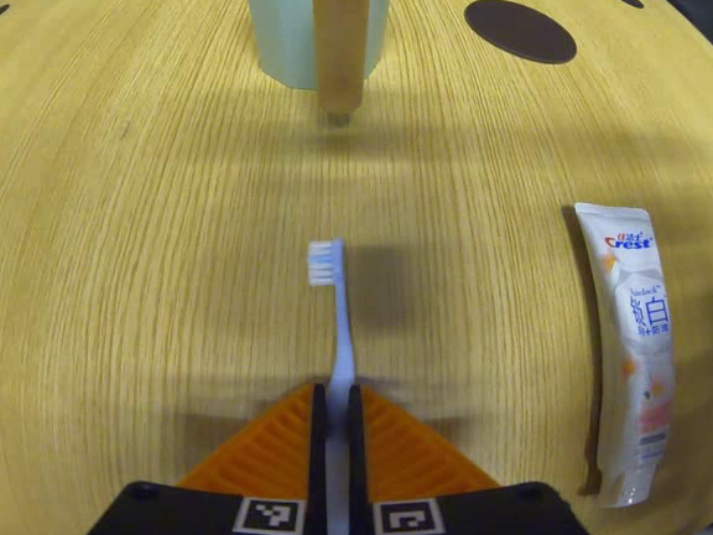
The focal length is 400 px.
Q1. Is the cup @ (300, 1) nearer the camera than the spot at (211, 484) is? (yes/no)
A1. no

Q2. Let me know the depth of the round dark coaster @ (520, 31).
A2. roughly 25.1 centimeters

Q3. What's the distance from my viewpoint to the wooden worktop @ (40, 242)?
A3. roughly 17.3 centimeters

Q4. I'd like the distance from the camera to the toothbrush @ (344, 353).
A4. roughly 16.6 centimeters

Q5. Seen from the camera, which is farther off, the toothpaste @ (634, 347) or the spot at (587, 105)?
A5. the spot at (587, 105)

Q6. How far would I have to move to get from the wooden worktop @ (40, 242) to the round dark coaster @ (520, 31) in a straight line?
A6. roughly 38.1 centimeters

